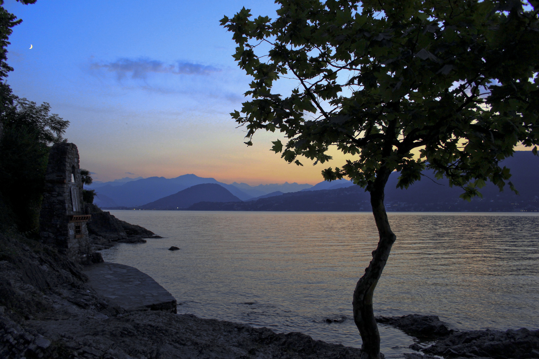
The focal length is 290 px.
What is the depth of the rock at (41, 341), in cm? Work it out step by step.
Endpoints: (34, 338), (49, 346)
Real span ≈ 22.8 cm
Apparent span = sqrt((49 - 34)^2 + (346 - 338)^2) = 17 px
Depth = focal length * real span / apparent span = 290 * 22.8 / 17 = 388.9 cm
